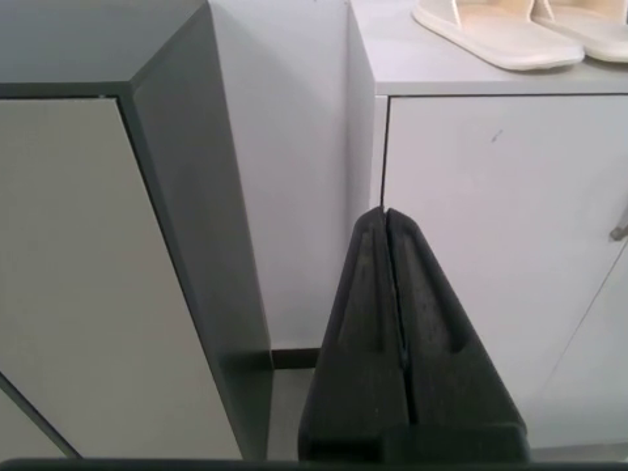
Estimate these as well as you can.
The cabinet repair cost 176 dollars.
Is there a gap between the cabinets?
Yes, there is.
Guess how far the dark cabinet near (64, 262) is from the lens. Tell me briefly.
Close to 0.374 m.
If I drew a straight line from the dark cabinet near (64, 262) to the surface at (226, 232), how long would it be? Answer in a sentence.
The distance is about 0.182 m.
From where this photo was taken, how far away is the surface at (149, 225)? Tell me briefly.
Looks like 0.344 m.
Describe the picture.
A black gripper points toward a narrow gap between a grey cabinet and a white cabinet, which has pale sandal-like items on top.
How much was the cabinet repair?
176 dollars.
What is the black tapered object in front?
It looks like the closed fingers of a gripper.
